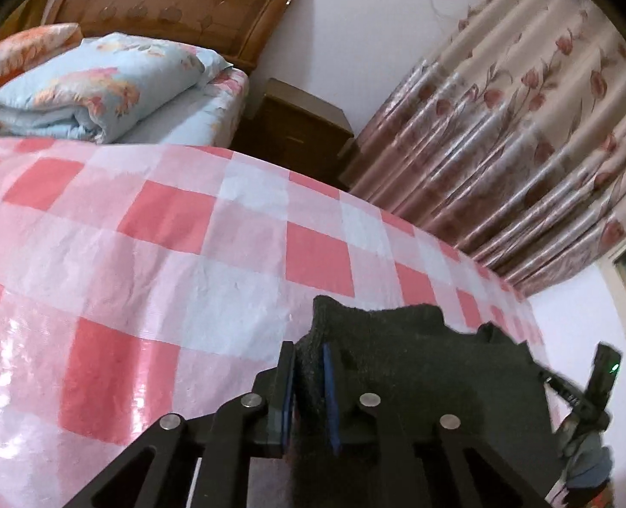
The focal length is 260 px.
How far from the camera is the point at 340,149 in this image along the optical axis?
120.6 cm

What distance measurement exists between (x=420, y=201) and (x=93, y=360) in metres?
1.00

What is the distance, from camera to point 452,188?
2.574 feet

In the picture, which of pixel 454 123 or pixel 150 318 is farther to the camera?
pixel 454 123

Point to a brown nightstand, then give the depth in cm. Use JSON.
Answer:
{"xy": [301, 126], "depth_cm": 110.2}

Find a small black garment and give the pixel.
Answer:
(420, 365)

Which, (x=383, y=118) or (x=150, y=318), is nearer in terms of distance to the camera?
(x=150, y=318)

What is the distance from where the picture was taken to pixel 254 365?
0.404 feet

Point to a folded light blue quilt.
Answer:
(91, 87)

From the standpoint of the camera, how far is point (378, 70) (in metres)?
1.15

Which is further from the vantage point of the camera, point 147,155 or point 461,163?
point 461,163

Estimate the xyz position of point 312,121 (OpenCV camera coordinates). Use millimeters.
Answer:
(-2, -603, 1087)

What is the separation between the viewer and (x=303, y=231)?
0.20 metres

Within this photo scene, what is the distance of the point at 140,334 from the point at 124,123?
20.97 inches

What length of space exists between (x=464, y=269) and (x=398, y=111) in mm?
1083

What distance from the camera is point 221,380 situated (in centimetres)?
10.9

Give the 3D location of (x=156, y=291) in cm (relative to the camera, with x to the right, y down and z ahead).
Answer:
(-8.1, 1.8, 11.8)

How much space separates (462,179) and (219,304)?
0.88 metres

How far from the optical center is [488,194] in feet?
2.16

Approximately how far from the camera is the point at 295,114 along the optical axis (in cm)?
105.6
